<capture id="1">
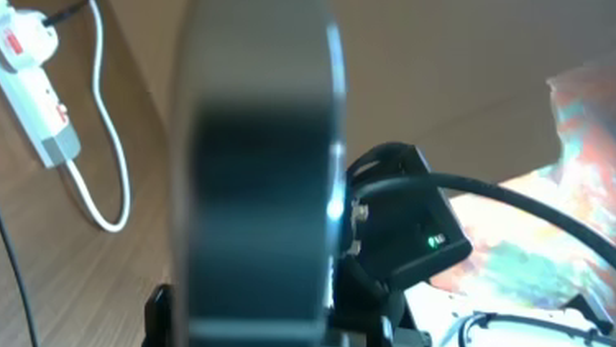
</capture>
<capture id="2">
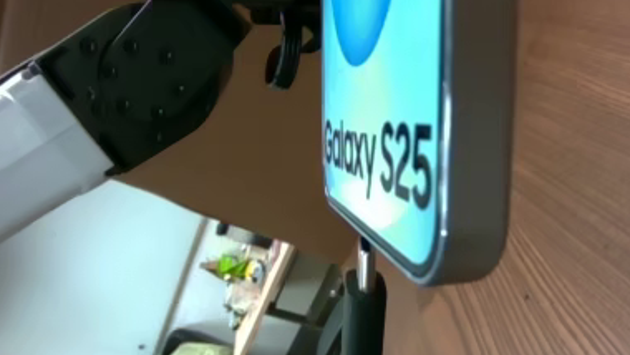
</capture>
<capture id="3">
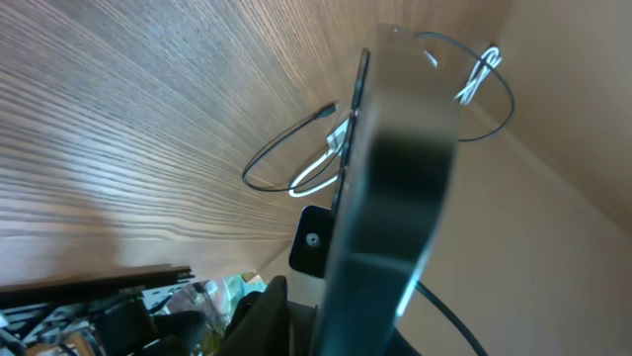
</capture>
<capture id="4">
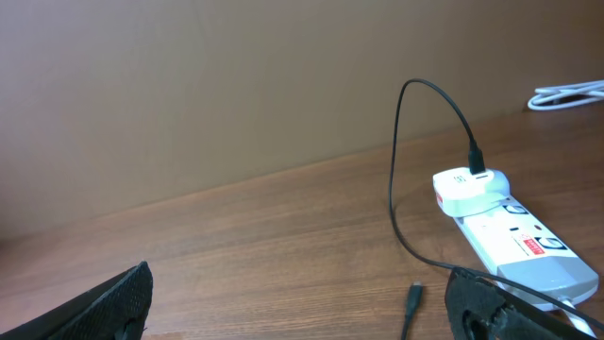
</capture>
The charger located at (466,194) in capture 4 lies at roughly 315 mm from the camera.
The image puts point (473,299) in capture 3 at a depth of 770 mm.
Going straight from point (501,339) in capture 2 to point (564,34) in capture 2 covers 277 mm.
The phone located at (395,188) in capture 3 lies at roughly 42 mm from the camera.
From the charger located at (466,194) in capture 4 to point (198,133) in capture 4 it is 515 mm.
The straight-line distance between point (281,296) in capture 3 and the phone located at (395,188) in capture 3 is 50 mm.
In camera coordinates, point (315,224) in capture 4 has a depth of 445 mm.
